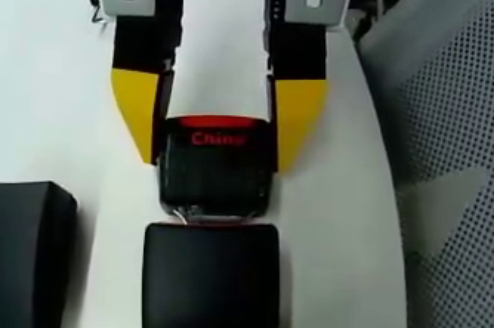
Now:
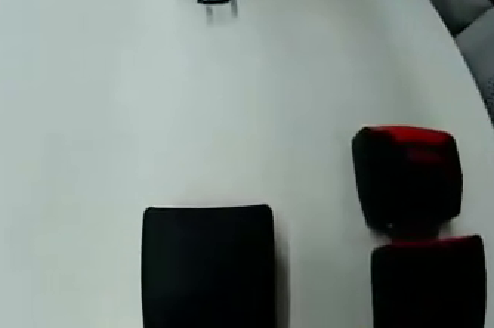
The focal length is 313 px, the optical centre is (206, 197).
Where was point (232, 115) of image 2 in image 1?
[81, 118]
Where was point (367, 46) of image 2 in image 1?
[233, 53]
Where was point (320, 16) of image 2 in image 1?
[195, 29]
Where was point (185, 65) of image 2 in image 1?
[62, 77]
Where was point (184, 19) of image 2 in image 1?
[76, 37]
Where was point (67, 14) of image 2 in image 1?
[0, 31]
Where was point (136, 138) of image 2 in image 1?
[11, 136]
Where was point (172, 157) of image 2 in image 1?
[29, 151]
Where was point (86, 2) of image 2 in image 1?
[16, 21]
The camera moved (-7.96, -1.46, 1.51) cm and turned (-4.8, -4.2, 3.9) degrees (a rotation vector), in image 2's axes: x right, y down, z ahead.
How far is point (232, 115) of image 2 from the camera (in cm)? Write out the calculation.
In image 1: (81, 118)
Lens distortion: too large to triangulate
Depth by eye ≈ 16.0 cm
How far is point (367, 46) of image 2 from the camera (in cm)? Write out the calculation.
In image 1: (233, 53)
Lens distortion: too large to triangulate
Depth by eye ≈ 16.6 cm
